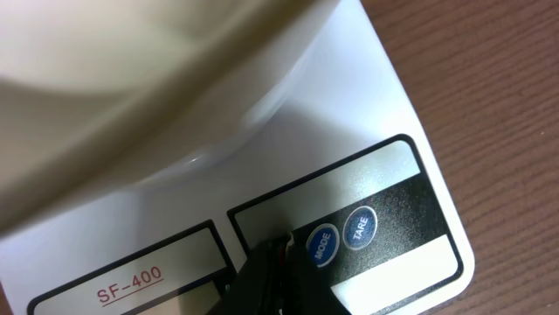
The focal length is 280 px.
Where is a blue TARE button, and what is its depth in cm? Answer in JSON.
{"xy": [360, 227], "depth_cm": 9.8}
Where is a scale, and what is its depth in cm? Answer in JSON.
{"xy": [138, 254], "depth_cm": 9.6}
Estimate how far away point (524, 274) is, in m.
0.112
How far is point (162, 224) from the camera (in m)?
0.096
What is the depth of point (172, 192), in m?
0.096
